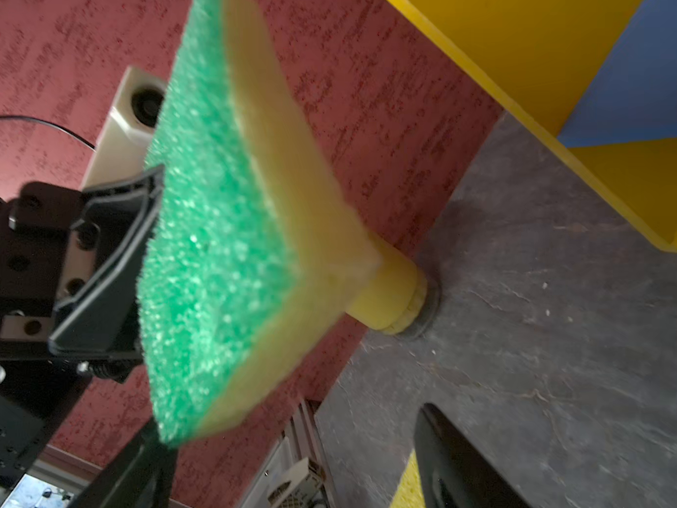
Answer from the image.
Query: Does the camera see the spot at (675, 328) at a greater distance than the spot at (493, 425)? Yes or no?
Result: No.
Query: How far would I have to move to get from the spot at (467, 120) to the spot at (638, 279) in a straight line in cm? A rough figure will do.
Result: Approximately 42 cm.
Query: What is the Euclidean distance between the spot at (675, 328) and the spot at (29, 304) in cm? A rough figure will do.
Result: Approximately 40 cm.
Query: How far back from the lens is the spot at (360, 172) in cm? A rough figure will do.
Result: Approximately 60 cm.
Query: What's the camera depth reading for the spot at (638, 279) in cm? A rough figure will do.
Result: Approximately 31 cm.
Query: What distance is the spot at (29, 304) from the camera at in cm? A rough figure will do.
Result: Approximately 12 cm.
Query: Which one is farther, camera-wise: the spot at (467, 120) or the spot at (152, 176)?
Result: The spot at (467, 120).
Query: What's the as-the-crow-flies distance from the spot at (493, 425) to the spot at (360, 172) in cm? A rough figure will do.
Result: Approximately 40 cm.
